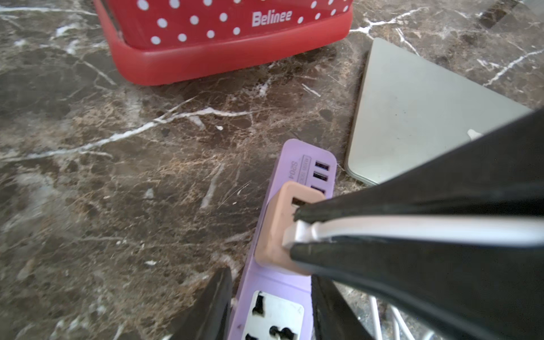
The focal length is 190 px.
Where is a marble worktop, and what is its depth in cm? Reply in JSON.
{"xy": [118, 176], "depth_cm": 15.9}
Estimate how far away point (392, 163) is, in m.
0.197
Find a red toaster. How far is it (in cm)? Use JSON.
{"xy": [229, 38], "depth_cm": 17.7}
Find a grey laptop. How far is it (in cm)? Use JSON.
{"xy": [412, 118], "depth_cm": 22.5}
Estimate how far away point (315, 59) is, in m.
0.253
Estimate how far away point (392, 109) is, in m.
0.224
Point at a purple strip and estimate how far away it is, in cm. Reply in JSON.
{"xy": [289, 153], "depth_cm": 15.8}
